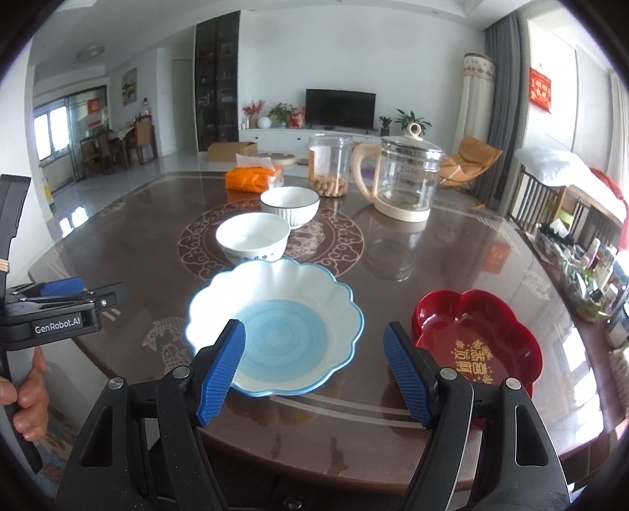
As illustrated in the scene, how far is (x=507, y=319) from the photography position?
0.740 ft

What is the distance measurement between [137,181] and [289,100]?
2.322 m

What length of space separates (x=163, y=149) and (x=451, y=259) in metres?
4.936

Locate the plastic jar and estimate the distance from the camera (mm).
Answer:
(329, 165), 578 mm

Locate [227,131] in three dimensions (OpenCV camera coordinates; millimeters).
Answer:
(-1205, -1849, 2982)

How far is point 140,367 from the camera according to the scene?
0.212 meters

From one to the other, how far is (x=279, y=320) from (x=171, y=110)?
501.0 cm

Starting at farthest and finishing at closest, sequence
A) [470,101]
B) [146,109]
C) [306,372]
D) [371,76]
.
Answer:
[146,109] > [371,76] > [470,101] > [306,372]

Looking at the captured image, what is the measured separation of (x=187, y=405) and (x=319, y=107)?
3.199 metres

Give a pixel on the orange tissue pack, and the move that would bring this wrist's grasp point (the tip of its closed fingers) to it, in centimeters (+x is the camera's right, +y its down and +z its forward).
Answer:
(254, 179), offset (-15.2, -25.1, 47.9)

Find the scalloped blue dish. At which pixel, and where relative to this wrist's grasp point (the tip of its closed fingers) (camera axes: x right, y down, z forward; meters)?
(275, 326), offset (-0.042, 0.040, 0.140)

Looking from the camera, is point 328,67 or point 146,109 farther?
point 146,109

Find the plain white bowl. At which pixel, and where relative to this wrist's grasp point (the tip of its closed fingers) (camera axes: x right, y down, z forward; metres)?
(254, 240), offset (-0.094, -0.069, 0.261)

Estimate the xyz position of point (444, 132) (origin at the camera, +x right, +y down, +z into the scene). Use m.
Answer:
(1.619, -1.549, 2.319)

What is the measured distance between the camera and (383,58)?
2.051 meters

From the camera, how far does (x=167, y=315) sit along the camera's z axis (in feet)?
0.922

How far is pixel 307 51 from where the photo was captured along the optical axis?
2.226 m

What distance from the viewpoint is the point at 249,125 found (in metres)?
2.915

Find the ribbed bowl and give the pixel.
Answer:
[290,205]

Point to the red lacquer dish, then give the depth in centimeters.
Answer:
(476,338), 23.7 centimeters

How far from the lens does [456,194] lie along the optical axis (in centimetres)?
220.4

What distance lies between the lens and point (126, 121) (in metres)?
3.287

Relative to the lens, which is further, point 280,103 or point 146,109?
point 146,109
